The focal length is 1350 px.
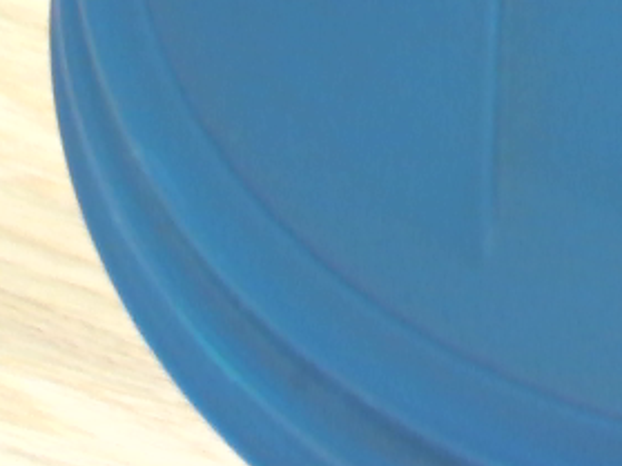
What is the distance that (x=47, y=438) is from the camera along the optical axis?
40.9 centimetres

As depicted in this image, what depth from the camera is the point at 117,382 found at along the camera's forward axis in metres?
0.401

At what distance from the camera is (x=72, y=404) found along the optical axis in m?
0.404

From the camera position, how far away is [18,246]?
386 millimetres
